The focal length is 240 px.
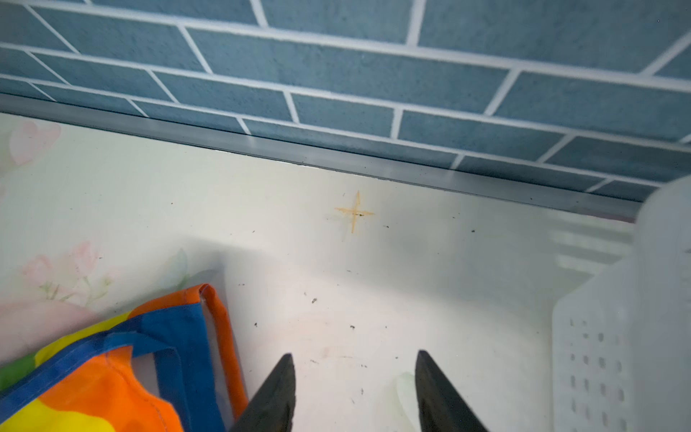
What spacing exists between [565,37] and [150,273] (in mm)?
311

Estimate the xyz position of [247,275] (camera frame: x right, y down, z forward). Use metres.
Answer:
(-0.083, 0.041, 0.198)

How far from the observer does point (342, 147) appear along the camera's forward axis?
24.8 cm

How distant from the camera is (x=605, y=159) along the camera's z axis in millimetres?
184

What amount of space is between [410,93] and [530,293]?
170 millimetres

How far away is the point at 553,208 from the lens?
21.5 centimetres

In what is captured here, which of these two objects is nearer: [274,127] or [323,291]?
[323,291]

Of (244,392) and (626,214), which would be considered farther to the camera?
(626,214)

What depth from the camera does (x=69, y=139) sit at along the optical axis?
9.76 inches

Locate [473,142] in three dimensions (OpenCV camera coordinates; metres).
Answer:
(0.102, -0.062, 0.200)

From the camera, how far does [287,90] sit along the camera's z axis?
0.20m

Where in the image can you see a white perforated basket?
(617, 336)

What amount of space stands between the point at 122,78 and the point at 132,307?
19.6cm

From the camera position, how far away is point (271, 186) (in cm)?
22.6

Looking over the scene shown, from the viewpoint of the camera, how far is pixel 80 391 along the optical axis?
136 millimetres

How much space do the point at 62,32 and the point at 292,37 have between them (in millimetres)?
196

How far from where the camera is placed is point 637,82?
13.2cm

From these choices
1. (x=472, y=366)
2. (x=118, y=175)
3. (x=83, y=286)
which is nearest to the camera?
(x=472, y=366)
